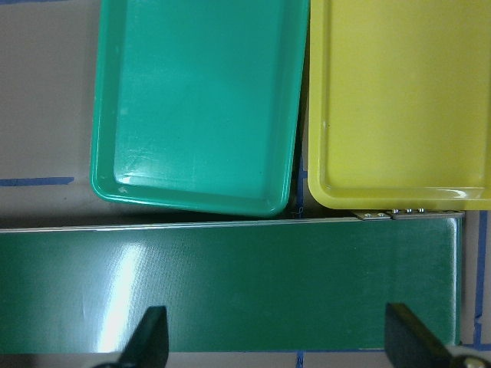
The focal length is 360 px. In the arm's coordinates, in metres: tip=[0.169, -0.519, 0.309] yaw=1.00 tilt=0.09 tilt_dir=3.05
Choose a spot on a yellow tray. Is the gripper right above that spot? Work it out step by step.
Yellow tray: at (400, 109)
Spot straight below the gripper: (268, 229)
Offset right in the picture ≈ 0.169 m
Offset up in the picture ≈ 0.140 m
Picture right, in the arm's axes = (cos(yaw), sin(yaw)) = (cos(1.00), sin(1.00)) = (0.540, 0.841)
Picture up, in the arm's axes = (-sin(yaw), cos(yaw)) = (-0.841, 0.540)
Move = offset right * picture right + offset up * picture up = 0.169 * (0.540, 0.841) + 0.140 * (-0.841, 0.540) = (-0.026, 0.218) m
New position = tip + move = (0.169, -0.519) + (-0.026, 0.218) = (0.143, -0.301) m
Distance to move = sqrt((-0.026)^2 + 0.218^2) = 0.220 m
Lined up (within 0.02 m)? 0.220 >= 0.02, so no
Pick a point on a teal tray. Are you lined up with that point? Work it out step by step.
Teal tray: at (200, 77)
Spot straight below the gripper: (268, 229)
Offset right in the picture ≈ -0.082 m
Offset up in the picture ≈ 0.189 m
Picture right, in the arm's axes = (cos(yaw), sin(yaw)) = (cos(1.00), sin(1.00)) = (0.540, 0.841)
Picture up, in the arm's axes = (-sin(yaw), cos(yaw)) = (-0.841, 0.540)
Move = offset right * picture right + offset up * picture up = -0.082 * (0.540, 0.841) + 0.189 * (-0.841, 0.540) = (-0.203, 0.033) m
New position = tip + move = (0.169, -0.519) + (-0.203, 0.033) = (-0.034, -0.486) m
Distance to move = sqrt((-0.203)^2 + 0.033^2) = 0.206 m
Lined up (within 0.02 m)? 0.206 >= 0.02, so no
